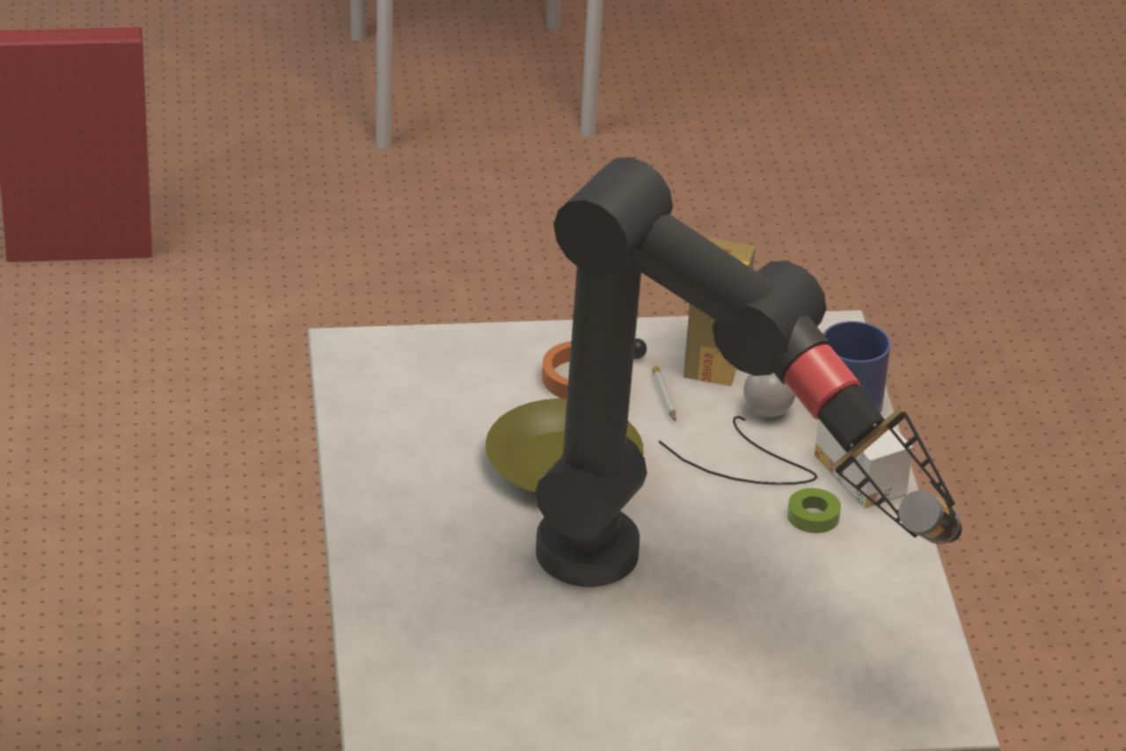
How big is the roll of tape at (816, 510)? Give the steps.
Real size: about 6.2 cm
Endpoints: (788, 508), (839, 513)
Size in pixels = sqrt((839 - 788)^2 + (513 - 508)^2) = 51 px
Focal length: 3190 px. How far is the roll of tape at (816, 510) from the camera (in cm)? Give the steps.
Distance from the camera = focal length * real size / size in pixels = 3190 * 6.2 / 51 = 387.8 cm
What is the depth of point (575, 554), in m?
3.774
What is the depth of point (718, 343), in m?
3.631
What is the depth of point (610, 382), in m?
3.624
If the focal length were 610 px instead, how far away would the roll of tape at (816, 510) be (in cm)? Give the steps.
Distance from the camera = focal length * real size / size in pixels = 610 * 6.2 / 51 = 74.2 cm
